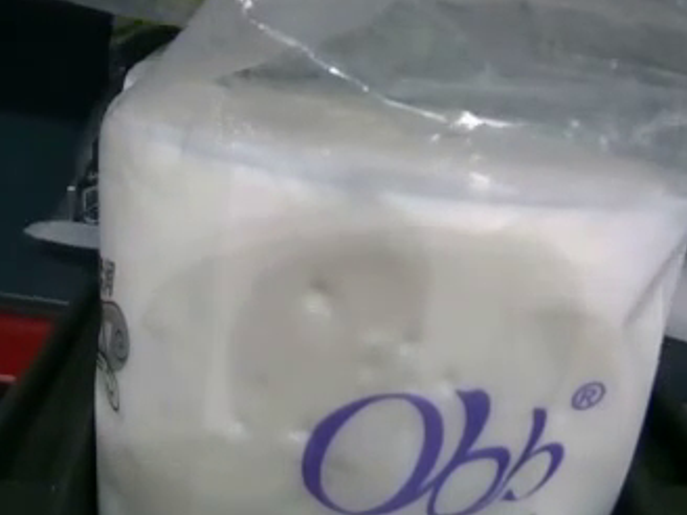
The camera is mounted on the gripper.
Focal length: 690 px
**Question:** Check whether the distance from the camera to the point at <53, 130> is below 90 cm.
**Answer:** Yep.

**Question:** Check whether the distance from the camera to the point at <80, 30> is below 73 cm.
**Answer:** Yep.

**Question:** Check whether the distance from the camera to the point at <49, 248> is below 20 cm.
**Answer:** Nope.

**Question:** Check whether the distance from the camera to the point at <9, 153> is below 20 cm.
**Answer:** Nope.

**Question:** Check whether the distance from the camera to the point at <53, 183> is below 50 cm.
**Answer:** Yep.

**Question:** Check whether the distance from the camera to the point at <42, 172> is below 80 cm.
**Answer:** Yep.

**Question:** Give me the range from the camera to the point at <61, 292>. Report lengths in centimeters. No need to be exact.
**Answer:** Roughly 33 cm.

